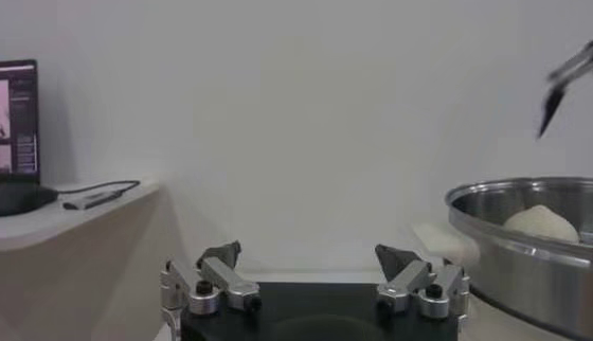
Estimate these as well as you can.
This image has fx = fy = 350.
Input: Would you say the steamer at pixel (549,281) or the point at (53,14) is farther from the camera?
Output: the point at (53,14)
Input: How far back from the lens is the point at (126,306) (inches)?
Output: 31.0 in
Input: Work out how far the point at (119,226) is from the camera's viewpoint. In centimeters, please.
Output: 75.8 cm
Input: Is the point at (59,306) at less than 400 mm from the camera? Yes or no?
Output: no
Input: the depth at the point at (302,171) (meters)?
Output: 0.700 m
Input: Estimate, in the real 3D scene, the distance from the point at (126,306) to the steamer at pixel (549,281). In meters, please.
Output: 0.811 m
